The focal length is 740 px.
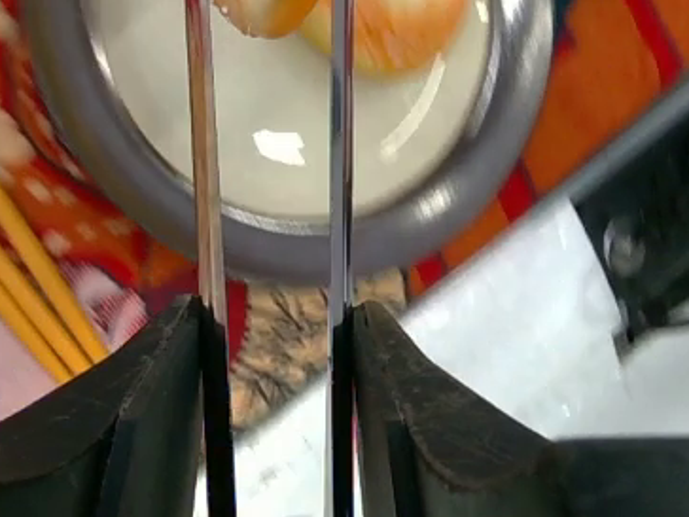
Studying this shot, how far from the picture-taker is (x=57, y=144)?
0.274 m

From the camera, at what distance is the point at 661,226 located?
428 millimetres

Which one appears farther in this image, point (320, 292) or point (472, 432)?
point (320, 292)

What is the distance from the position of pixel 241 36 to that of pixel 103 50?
0.057 meters

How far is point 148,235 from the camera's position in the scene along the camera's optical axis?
0.972 ft

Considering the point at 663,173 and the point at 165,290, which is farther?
the point at 663,173

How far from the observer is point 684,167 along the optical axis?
42.1cm

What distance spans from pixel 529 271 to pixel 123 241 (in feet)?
0.682

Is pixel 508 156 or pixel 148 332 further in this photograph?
pixel 508 156

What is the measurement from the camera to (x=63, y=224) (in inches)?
11.04

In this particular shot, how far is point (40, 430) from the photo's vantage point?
0.263 feet

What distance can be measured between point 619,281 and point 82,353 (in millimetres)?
291

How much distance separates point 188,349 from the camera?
0.115 meters

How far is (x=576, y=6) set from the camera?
36.9 cm

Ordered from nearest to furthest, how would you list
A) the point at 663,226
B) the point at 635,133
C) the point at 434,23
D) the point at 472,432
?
the point at 472,432 < the point at 434,23 < the point at 635,133 < the point at 663,226

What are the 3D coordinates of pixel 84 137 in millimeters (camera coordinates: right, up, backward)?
(-91, 42, -253)

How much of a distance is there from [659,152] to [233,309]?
25.4 centimetres

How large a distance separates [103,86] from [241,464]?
175 mm

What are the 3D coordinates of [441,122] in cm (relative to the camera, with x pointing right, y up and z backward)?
(4.3, 6.1, -33.1)

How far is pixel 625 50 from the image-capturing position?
0.385 metres

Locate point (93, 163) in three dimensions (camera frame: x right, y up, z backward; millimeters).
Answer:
(-88, 33, -255)

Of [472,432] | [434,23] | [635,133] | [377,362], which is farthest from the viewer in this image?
[635,133]
